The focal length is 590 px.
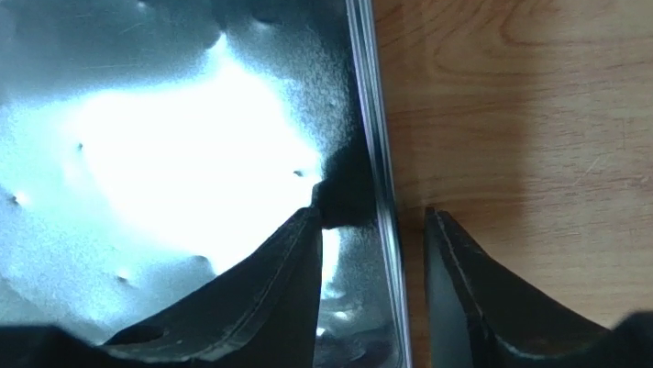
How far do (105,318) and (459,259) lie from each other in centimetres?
13.0

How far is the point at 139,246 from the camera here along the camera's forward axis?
0.176 metres

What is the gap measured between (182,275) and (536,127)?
10.8 cm

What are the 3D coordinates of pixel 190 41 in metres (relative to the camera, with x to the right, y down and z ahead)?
(-0.033, -0.035, 0.145)

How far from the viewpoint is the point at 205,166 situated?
0.523ft

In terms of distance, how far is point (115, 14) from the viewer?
0.147m

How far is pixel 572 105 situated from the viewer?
5.10 inches

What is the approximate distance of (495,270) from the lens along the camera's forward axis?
0.320ft

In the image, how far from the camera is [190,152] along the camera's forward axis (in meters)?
0.159

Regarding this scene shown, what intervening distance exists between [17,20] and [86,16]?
0.020 metres

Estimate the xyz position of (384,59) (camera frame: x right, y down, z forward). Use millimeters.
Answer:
(14, -29, 136)

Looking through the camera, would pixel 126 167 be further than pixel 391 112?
Yes

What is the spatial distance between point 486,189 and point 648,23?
0.052 metres

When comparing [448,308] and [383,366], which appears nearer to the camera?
[448,308]

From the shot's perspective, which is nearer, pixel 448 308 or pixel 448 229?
pixel 448 308

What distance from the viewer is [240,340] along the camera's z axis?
7.1 cm

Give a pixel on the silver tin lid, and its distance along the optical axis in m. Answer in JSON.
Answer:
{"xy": [69, 31], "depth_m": 0.152}

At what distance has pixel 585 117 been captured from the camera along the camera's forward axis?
130mm
